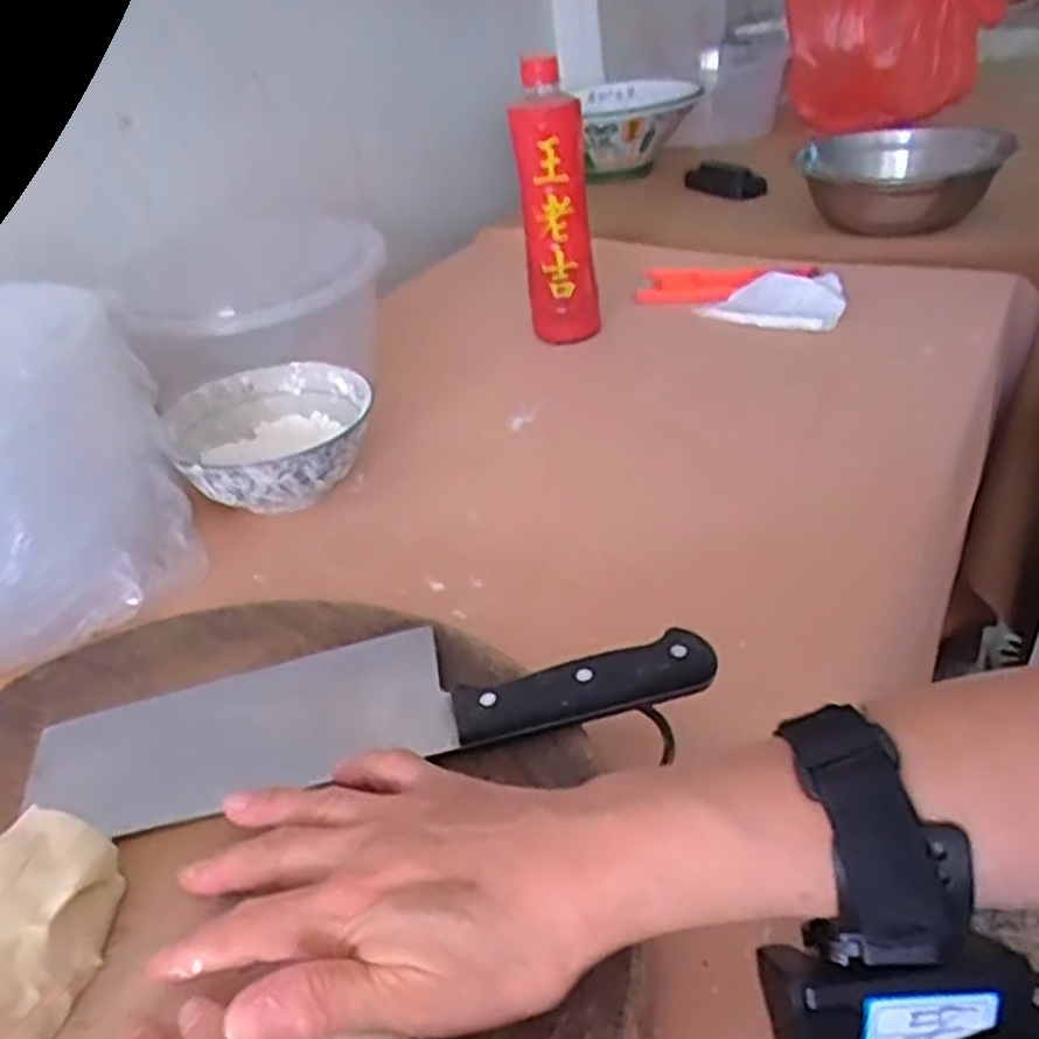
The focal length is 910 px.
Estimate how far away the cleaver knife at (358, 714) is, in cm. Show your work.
Edges: (22, 802), (699, 634)
Physical size parallel to the image plane ~ 30.2 cm
Apparent size = sqrt((699 - 22)**2 + (802 - 634)**2) = 698 px
Distance from the camera = focal length * physical size / apparent size = 910 * 30.2 / 698 = 39.4 cm
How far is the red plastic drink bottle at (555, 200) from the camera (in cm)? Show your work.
Edges: (537, 54), (564, 345)
Physical size parallel to the image plane ~ 24.8 cm
Apparent size = sqrt((564 - 537)**2 + (345 - 54)**2) = 292 px
Distance from the camera = focal length * physical size / apparent size = 910 * 24.8 / 292 = 77.3 cm
